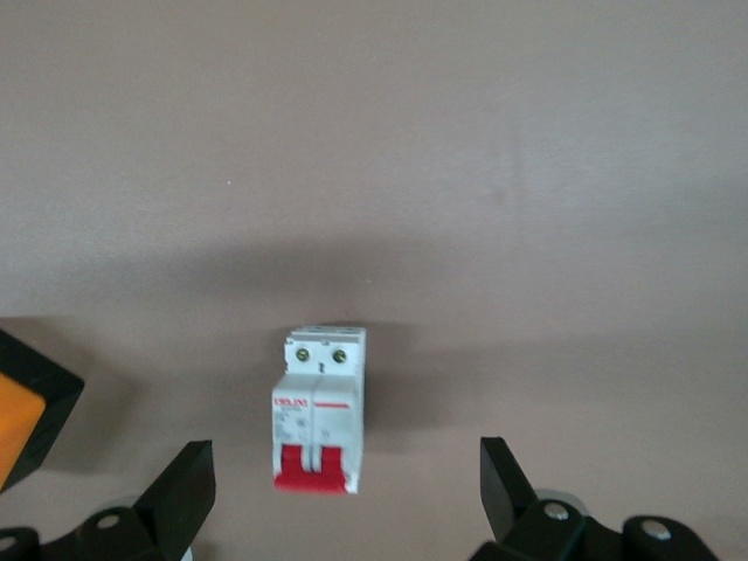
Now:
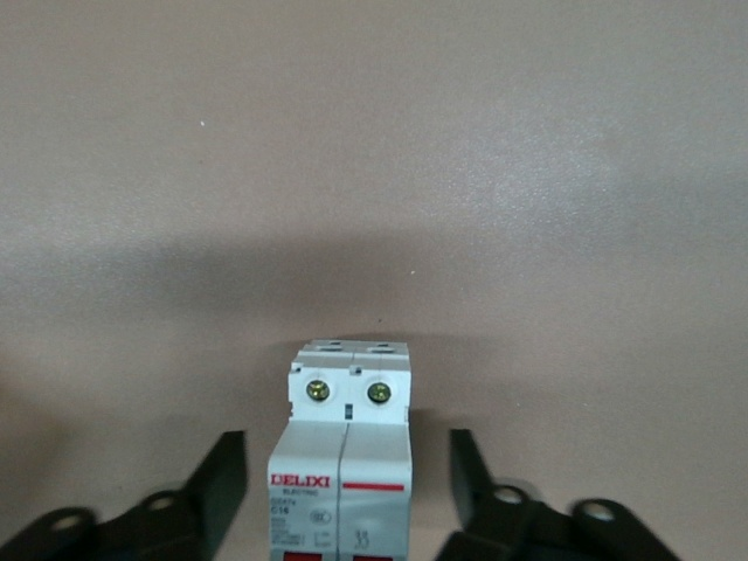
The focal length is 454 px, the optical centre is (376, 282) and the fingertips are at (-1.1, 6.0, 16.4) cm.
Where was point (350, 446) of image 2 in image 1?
[321, 385]
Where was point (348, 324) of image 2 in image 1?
[326, 315]
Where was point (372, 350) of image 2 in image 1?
[339, 331]
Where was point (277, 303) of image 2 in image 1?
[279, 301]
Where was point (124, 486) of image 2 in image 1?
[176, 425]
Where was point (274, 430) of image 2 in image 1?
[274, 380]
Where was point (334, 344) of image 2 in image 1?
[316, 328]
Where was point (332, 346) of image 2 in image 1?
[314, 329]
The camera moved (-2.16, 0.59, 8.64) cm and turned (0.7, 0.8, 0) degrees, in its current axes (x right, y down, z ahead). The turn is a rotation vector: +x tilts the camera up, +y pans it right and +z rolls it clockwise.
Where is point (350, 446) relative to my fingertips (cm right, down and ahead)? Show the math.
In image 1: (321, 385)
Lens distortion: small
Corrected for the turn = (321, 385) rotated by (-0.7, -0.8, 0) degrees = (314, 391)
Disparity in y = 391 − 446 = -55 px
Pixels from centre = 391 − 282 = 109 px
Depth = (focal length × move down − pixels from centre × move ahead) / disparity = (454 × 0.59 − 109 × 8.64) / (-55) = (267.86 − 941.76) / (-55) = -673.9 / (-55) = 12.3 cm
Right of the camera = (x − centre x) × depth / focal length = (350 − 376) × 12.3 / 454 = -0.7 cm
Down from the camera = (y − centre y) × depth / focal length = (446 − 282) × 12.3 / 454 = 4.4 cm
From the fingertips = (right, down, depth) − fingertips = (-0.7, 4.4, 12.3) − (-1.1, 6.0, 16.4) = (0.4, -1.6, -4.1) cm
If I closed now, would that point be between the fingertips? no
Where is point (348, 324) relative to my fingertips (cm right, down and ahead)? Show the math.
In image 1: (326, 315)
Lens distortion: small
Corrected for the turn = (326, 315) rotated by (-0.7, -0.8, 0) degrees = (320, 321)
Disparity in x = 320 − 348 = -28 px
Pixels from centre = 320 − 376 = -56 px
Depth = (focal length × move right − pixels from centre × move ahead) / disparity = (454 × (-2.16) − (-56) × 8.64) / (-28) = (-980.64 − (-483.84)) / (-28) = -496.8 / (-28) = 17.7 cm
Right of the camera = (x − centre x) × depth / focal length = (348 − 376) × 17.7 / 454 = -1.1 cm
Down from the camera = (y − centre y) × depth / focal length = (324 − 282) × 17.7 / 454 = 1.6 cm
From the fingertips = (right, down, depth) − fingertips = (-1.1, 1.6, 17.7) − (-1.1, 6.0, 16.4) = (0.0, -4.4, 1.3) cm
If I closed now, would that point be between the fingertips? no
